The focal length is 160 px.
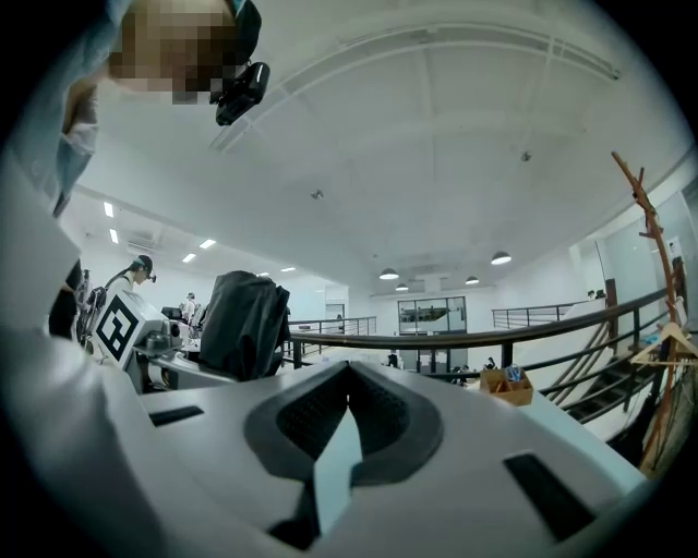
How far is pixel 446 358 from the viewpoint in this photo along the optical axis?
7.149m

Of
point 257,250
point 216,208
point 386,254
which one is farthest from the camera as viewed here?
point 386,254

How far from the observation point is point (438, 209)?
3601 millimetres

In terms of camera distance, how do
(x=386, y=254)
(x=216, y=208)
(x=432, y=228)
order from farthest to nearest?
(x=386, y=254), (x=432, y=228), (x=216, y=208)

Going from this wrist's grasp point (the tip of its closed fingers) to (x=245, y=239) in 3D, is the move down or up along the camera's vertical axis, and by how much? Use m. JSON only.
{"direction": "up", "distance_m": 0.744}

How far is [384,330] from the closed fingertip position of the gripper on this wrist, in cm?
715.0

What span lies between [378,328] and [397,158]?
6.099 metres

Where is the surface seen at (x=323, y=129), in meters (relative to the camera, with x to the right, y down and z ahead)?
(-0.414, -2.213, 1.869)

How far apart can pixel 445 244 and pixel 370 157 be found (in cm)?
389.8

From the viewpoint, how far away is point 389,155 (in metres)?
2.385

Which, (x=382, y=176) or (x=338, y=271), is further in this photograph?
(x=338, y=271)

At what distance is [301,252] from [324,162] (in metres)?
1.915

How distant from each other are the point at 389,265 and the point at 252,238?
5.282m

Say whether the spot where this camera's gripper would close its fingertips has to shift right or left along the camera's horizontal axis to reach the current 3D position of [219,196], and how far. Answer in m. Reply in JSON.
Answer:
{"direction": "left", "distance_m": 1.935}

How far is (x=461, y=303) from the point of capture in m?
6.519

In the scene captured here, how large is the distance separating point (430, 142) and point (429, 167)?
1.774 feet

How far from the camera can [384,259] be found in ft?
20.501

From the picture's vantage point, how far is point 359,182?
300.1cm

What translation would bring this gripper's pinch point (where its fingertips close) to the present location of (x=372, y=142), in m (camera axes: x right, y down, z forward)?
(0.336, -2.279, 2.055)

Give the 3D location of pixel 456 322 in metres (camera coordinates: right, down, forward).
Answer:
(4.673, 1.841, 6.518)

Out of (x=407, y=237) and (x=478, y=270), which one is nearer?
(x=407, y=237)

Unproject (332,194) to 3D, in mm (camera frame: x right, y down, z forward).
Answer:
(-426, -1866, 3286)

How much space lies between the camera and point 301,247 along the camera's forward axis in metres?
3.580

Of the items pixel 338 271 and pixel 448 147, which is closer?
pixel 448 147

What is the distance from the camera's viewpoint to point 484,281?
20.171 feet

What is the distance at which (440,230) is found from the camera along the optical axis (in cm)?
436.6

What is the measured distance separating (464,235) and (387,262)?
9.583 ft
